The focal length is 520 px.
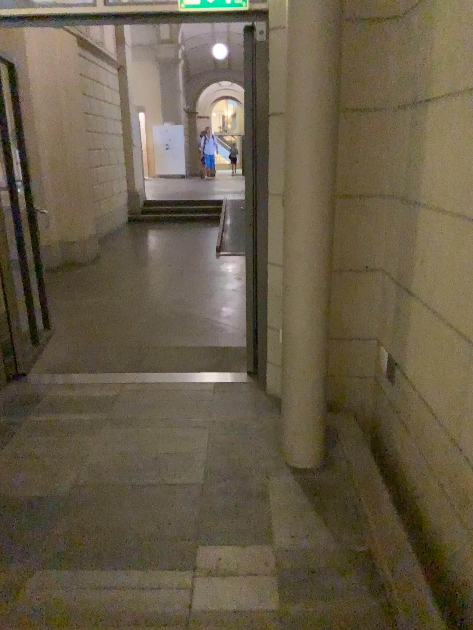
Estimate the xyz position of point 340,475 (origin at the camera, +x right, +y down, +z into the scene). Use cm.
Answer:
(48, 77, 239)

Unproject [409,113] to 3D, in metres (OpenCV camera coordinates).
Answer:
(0.78, -0.88, 2.34)

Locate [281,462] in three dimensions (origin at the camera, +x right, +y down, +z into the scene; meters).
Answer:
(0.22, 0.76, 2.56)

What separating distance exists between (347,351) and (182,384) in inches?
43.5

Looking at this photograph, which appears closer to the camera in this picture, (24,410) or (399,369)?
(399,369)

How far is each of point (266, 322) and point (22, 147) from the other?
6.96ft

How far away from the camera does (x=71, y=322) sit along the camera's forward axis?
4562 mm

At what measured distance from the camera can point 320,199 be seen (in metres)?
2.13

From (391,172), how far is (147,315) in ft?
9.19

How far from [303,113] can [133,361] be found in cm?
231

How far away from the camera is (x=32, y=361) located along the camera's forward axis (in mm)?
3629

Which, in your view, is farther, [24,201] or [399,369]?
[24,201]

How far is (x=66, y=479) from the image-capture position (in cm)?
244

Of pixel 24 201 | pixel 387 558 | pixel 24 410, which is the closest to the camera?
pixel 387 558

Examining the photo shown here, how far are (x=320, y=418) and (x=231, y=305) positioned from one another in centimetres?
239

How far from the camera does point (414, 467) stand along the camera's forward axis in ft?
7.45

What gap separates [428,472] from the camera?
2105 millimetres

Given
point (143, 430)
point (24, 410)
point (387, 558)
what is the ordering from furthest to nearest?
1. point (24, 410)
2. point (143, 430)
3. point (387, 558)

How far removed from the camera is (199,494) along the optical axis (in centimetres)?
233

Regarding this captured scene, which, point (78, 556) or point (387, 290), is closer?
point (78, 556)

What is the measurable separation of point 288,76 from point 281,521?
2.07 meters

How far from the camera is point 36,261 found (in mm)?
3715

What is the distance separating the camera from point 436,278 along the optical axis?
2.03 metres
